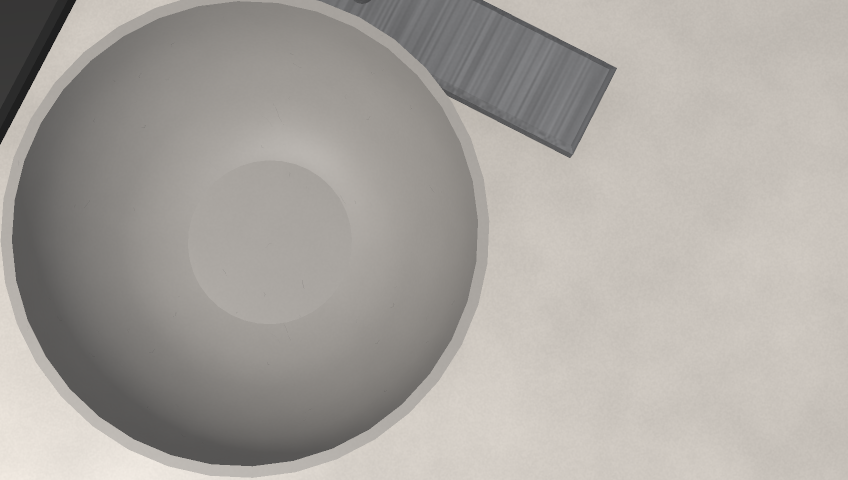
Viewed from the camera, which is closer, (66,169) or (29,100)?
(66,169)

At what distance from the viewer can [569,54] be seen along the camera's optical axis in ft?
1.155

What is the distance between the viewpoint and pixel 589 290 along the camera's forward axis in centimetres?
36.0

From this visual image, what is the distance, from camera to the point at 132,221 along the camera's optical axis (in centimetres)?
35.1

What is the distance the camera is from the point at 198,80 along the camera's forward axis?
1.125 ft

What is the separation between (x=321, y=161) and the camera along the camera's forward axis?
0.358m

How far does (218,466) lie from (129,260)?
0.078 meters

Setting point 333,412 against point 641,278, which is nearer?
point 333,412

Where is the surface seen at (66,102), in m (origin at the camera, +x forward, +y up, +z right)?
(0.315, 0.038, -0.097)

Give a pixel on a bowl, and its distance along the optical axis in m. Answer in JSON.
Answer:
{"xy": [245, 235], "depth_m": 0.357}

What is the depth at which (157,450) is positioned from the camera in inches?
11.98

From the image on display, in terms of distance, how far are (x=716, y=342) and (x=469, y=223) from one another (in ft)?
0.310

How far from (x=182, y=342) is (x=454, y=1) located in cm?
13.3

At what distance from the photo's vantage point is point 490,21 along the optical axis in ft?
1.157

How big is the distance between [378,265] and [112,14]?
116mm

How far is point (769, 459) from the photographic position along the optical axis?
0.356 m

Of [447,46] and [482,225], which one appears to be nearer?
[482,225]

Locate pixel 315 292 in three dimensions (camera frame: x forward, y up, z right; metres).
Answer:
(0.356, -0.016, -0.033)
